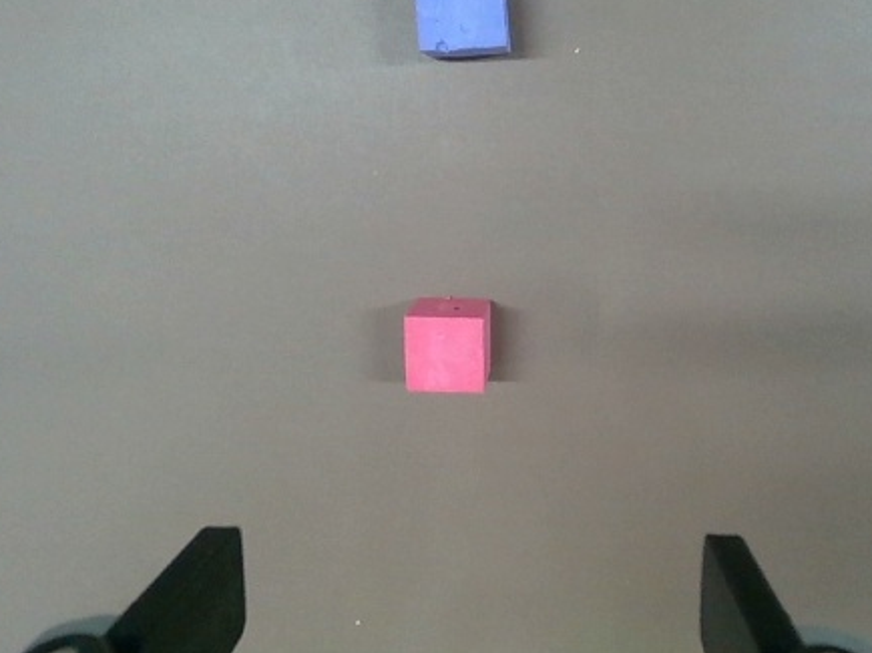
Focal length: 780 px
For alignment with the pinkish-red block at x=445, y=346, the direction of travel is left.
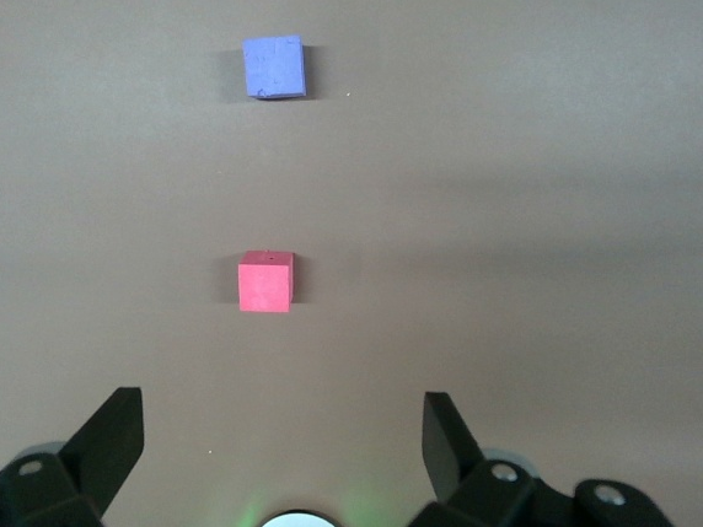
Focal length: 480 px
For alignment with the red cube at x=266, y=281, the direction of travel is left.
